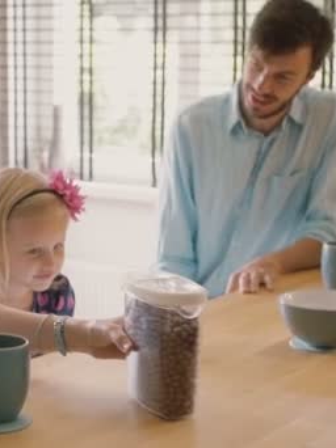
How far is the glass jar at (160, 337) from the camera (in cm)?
126.1
